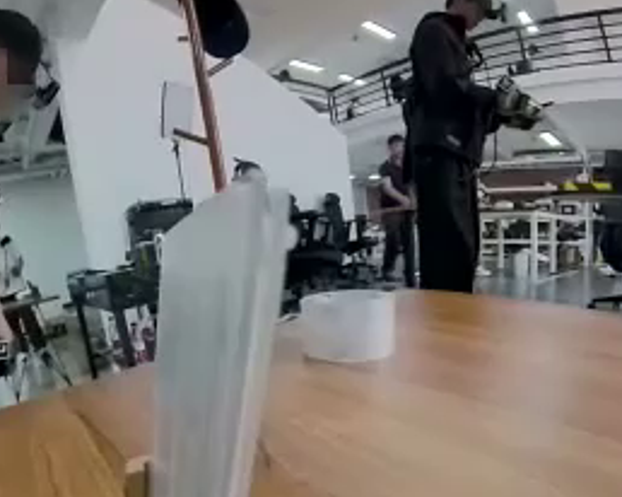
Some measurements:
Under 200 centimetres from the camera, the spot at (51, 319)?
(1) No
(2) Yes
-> (1)
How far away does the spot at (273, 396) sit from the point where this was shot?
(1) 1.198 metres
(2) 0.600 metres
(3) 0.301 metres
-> (3)
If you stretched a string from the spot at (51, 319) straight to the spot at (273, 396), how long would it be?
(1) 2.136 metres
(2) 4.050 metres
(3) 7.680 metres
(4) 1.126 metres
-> (2)
